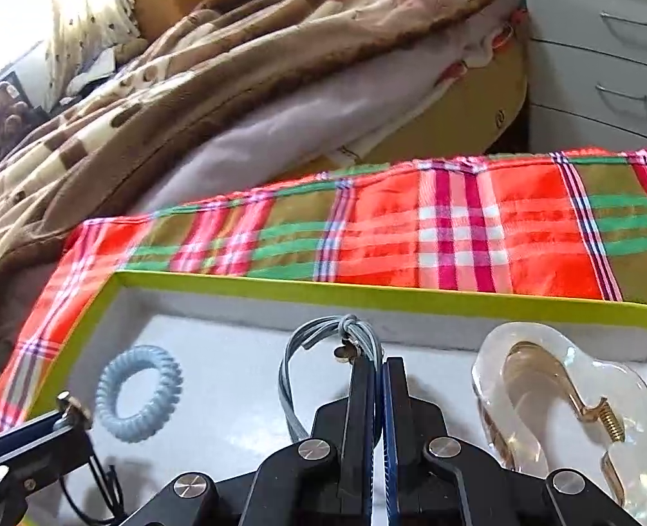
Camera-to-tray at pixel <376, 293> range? 14.5 centimetres.
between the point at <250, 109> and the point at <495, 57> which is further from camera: The point at <495, 57>.
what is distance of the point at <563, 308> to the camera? 11.6 centimetres.
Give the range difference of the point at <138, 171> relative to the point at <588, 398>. 33.2 centimetres.
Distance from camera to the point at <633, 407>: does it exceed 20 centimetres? No.
